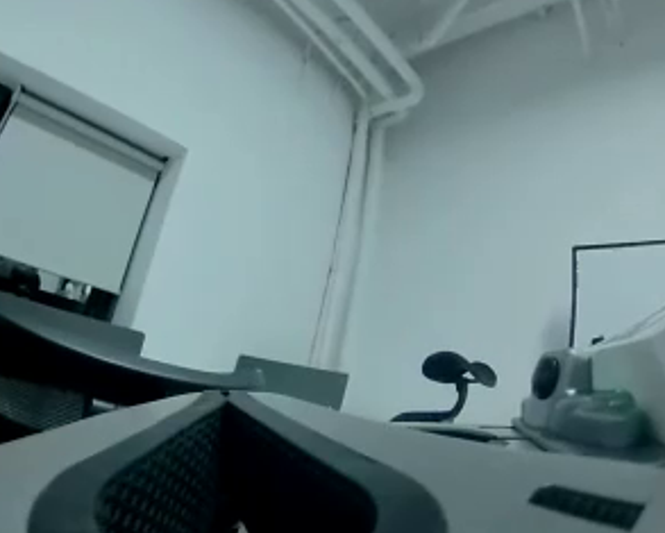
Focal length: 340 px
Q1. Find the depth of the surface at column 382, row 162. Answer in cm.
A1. 239.4 centimetres

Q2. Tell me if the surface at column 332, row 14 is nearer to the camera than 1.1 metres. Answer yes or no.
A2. no

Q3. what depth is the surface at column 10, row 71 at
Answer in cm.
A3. 72.4 centimetres

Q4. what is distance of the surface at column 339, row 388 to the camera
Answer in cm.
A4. 182.9 centimetres

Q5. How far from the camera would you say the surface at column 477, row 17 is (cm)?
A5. 197.9 centimetres

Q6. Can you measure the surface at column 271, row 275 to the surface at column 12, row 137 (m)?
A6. 1.273 metres

